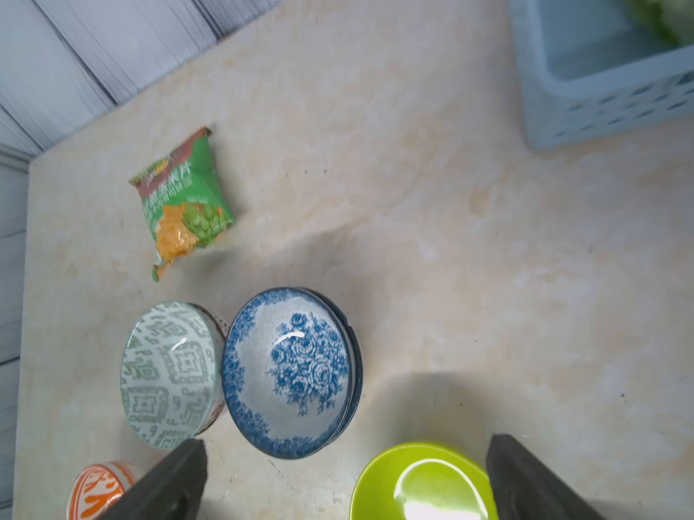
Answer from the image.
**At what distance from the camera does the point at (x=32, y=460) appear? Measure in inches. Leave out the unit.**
18

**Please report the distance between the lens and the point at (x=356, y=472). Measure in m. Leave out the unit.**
0.25

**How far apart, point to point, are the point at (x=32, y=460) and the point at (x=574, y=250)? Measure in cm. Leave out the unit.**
77

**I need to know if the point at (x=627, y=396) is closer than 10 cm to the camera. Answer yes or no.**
no

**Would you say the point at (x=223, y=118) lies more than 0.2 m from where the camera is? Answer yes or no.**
yes

